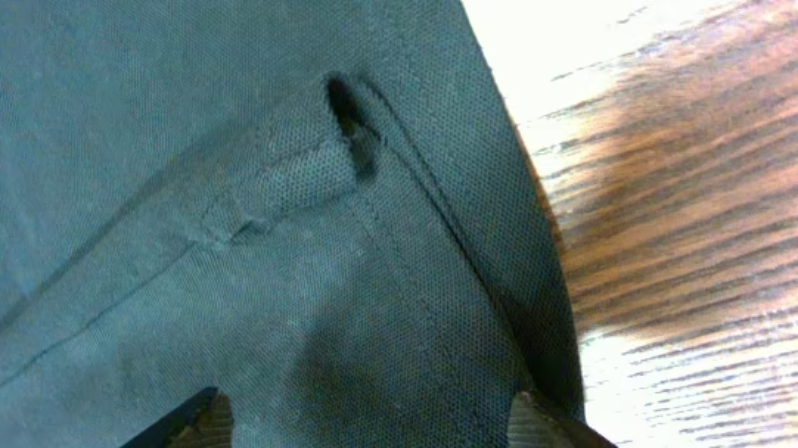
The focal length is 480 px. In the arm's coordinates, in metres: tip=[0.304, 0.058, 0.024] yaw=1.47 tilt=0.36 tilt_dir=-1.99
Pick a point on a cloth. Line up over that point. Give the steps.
Cloth: pixel (220, 207)
Going straight down, the gripper lands at: (411, 337)
Offset right in the picture ≈ -0.056 m
Offset up in the picture ≈ 0.029 m
Picture right, in the arm's axes = (cos(yaw), sin(yaw)) = (cos(1.47), sin(1.47)) = (0.101, 0.995)
Picture up, in the arm's axes = (-sin(yaw), cos(yaw)) = (-0.995, 0.101)
Move = offset right × picture right + offset up × picture up = -0.056 × (0.101, 0.995) + 0.029 × (-0.995, 0.101) = (-0.035, -0.053) m
Goal = tip + move = (0.304, 0.058) + (-0.035, -0.053) = (0.269, 0.005) m
Distance to move = √((-0.035)² + (-0.053)²) = 0.064 m
Lined up before the move (within 0.02 m)? 0.064 ≥ 0.02, so no
